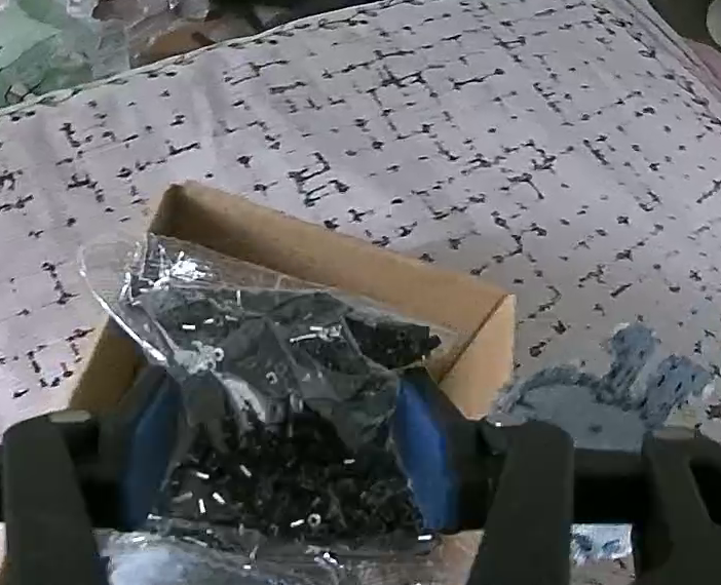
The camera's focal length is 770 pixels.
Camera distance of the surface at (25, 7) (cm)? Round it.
97
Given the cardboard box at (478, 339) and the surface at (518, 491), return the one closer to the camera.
surface at (518, 491)
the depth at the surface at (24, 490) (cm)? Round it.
8
